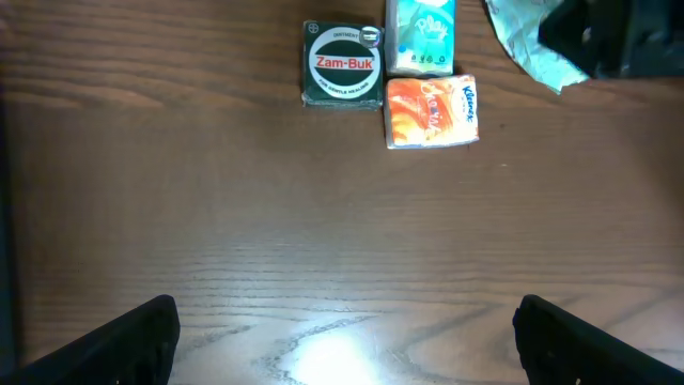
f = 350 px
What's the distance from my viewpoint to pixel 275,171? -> around 289 millimetres
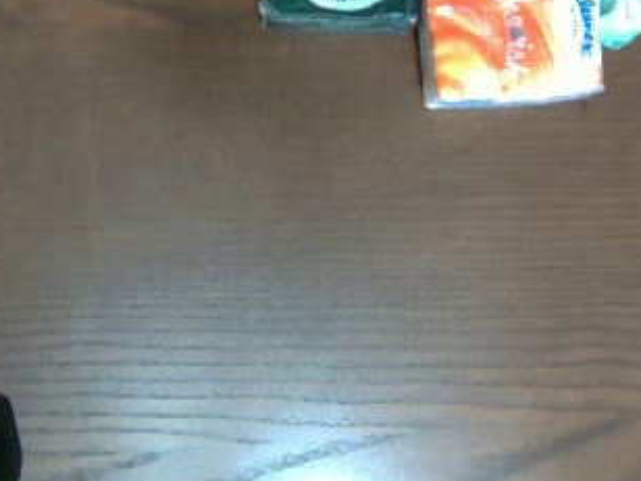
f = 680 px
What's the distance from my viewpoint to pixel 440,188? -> around 299 millimetres
